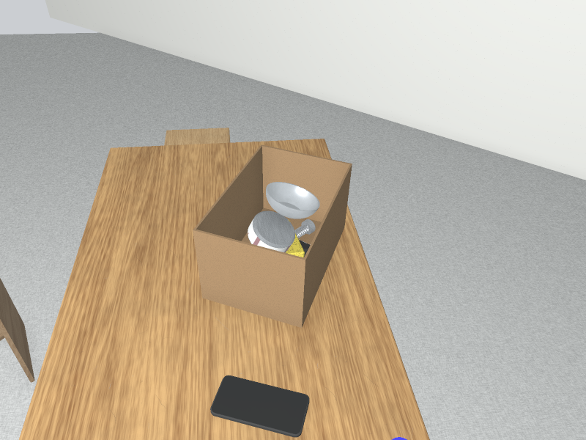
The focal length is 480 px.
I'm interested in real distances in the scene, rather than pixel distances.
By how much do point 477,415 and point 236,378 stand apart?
1.202 meters

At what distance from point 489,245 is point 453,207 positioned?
0.312 meters

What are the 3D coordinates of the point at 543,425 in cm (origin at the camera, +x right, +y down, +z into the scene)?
(84.3, 69.2, 162.5)

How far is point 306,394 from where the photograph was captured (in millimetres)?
759

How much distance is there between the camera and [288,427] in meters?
0.717

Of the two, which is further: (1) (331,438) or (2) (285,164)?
(2) (285,164)

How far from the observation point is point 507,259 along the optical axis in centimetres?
224.7

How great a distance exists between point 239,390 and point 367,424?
0.204 metres

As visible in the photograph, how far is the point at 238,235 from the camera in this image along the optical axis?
1.014 m

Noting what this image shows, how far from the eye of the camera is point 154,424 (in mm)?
723

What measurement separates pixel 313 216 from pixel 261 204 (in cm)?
12.4

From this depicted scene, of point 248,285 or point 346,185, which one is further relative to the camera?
point 346,185

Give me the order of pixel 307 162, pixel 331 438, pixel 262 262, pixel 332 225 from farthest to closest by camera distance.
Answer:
pixel 307 162, pixel 332 225, pixel 262 262, pixel 331 438

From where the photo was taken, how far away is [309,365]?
2.654 feet

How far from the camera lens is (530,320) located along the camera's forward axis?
1971 millimetres

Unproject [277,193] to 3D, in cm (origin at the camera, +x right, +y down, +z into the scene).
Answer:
(-3.1, -5.3, 95.2)

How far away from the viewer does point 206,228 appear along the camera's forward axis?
85.3 cm

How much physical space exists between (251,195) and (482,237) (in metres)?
1.683

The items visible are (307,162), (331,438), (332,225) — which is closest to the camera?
(331,438)

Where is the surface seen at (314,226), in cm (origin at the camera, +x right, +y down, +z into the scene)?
(4.7, 1.4, 104.5)

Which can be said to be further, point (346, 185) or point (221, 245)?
point (346, 185)

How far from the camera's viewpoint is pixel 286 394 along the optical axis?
0.757 meters

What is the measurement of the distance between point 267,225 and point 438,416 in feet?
3.745
